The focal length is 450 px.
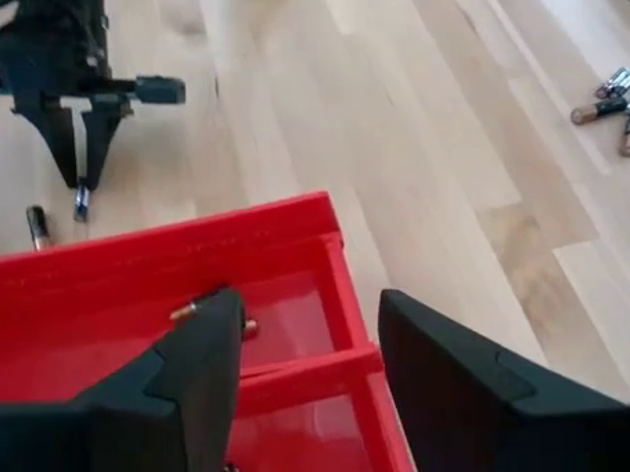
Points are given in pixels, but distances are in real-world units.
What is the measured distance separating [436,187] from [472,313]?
4.59 inches

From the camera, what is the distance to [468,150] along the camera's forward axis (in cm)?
43.5

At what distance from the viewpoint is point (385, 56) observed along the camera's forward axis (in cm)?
48.4

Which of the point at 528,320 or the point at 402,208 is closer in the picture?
the point at 528,320

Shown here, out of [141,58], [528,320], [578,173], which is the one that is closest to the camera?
[528,320]

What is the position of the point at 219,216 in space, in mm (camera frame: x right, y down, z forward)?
(-59, -12, 273)

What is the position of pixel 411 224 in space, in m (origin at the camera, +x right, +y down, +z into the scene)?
(0.082, -0.010, 0.396)

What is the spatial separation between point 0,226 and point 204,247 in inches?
8.57

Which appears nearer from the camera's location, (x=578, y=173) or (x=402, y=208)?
(x=402, y=208)

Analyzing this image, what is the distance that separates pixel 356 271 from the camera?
14.73 inches

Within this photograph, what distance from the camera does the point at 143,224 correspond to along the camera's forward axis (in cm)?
38.0

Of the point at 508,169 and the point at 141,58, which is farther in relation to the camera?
the point at 141,58

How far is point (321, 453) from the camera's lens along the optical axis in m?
0.311

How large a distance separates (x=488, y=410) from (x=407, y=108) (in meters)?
0.421

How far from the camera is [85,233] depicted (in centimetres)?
37.3

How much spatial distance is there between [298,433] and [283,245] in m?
0.133

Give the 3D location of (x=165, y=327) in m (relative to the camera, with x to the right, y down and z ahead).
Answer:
(-0.116, 0.071, 0.340)

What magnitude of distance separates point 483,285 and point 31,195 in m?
0.401

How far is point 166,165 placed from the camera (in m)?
0.408

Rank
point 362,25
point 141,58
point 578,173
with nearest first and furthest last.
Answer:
1. point 578,173
2. point 141,58
3. point 362,25

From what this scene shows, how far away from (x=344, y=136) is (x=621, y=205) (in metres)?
0.250

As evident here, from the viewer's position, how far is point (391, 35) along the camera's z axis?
1.635ft

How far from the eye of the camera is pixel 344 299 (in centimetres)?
31.0
